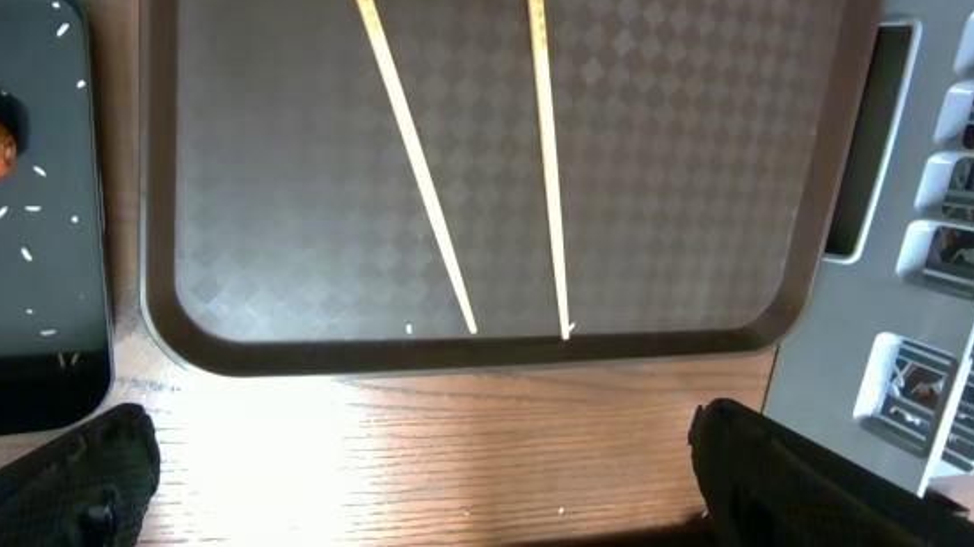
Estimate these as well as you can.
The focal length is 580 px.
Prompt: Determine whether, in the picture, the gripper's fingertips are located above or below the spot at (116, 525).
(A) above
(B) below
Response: A

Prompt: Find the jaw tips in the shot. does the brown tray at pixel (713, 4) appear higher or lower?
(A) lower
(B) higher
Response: B

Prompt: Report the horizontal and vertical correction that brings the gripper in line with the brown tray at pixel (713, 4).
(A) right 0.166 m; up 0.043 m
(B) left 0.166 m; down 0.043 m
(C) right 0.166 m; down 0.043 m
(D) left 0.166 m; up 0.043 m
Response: A

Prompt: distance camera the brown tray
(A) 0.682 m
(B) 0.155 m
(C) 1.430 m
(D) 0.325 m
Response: D

